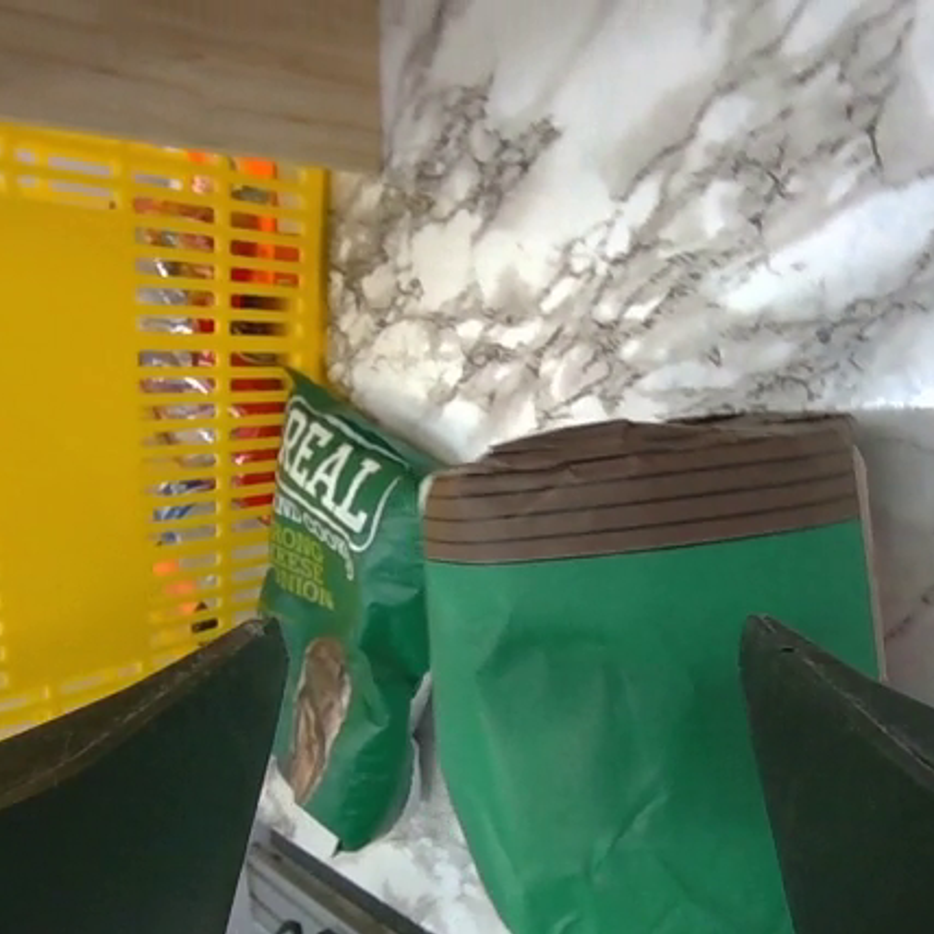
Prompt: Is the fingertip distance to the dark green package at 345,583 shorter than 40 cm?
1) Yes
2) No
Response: 1)

